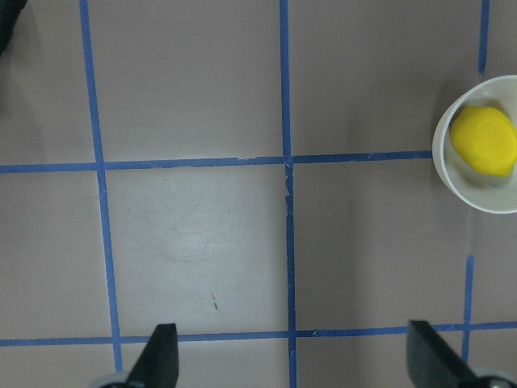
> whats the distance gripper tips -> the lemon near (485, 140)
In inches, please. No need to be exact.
It measures 15 inches.
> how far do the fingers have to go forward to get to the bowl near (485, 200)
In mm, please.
The bowl near (485, 200): 297 millimetres.
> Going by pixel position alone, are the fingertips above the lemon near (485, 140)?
No.
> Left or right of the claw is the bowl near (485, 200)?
I'm going with right.
